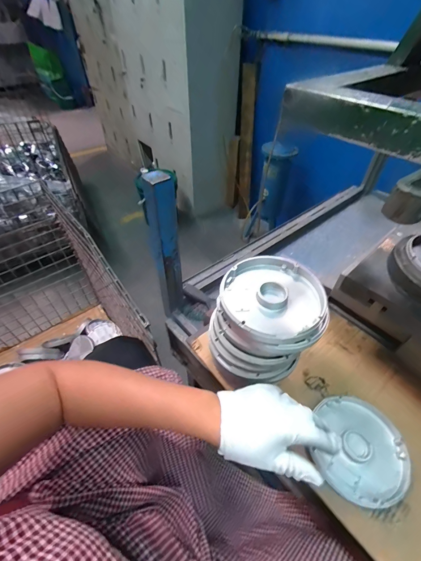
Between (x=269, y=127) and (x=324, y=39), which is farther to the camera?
(x=269, y=127)

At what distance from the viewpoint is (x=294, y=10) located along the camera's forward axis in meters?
1.420

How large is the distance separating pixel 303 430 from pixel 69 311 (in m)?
1.292

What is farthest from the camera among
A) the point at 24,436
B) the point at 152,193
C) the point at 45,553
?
the point at 152,193

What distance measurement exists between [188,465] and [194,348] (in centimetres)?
27.1

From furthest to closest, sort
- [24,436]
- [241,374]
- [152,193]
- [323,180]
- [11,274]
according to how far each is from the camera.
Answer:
[323,180], [11,274], [152,193], [241,374], [24,436]

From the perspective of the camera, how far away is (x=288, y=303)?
371 millimetres

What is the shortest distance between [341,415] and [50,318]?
1285 millimetres

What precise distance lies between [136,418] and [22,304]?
43.15 inches

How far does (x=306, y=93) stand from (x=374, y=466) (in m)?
0.501

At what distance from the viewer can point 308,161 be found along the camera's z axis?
163.3 cm

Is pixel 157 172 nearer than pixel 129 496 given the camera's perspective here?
No

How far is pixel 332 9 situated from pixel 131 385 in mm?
1963

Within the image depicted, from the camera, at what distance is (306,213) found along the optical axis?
106.1 centimetres

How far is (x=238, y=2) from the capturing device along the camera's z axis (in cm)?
152.2

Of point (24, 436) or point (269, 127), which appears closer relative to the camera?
point (24, 436)

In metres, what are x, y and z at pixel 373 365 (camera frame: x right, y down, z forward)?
(0.304, 0.159, 0.504)

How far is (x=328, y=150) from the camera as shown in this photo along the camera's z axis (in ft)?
5.272

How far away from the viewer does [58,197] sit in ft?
5.041

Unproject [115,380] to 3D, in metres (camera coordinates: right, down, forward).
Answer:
(-0.114, 0.120, 0.324)

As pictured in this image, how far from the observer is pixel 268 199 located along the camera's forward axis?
5.862 feet

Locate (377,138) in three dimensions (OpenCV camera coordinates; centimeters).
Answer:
(15.7, -13.3, 25.3)

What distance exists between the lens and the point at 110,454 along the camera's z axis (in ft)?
1.304
